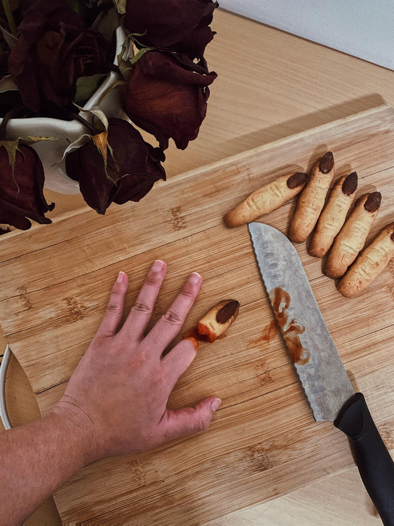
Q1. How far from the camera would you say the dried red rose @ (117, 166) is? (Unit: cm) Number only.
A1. 36.4

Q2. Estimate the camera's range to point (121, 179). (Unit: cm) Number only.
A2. 37.4

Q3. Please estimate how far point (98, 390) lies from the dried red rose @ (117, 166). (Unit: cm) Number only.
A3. 25.6

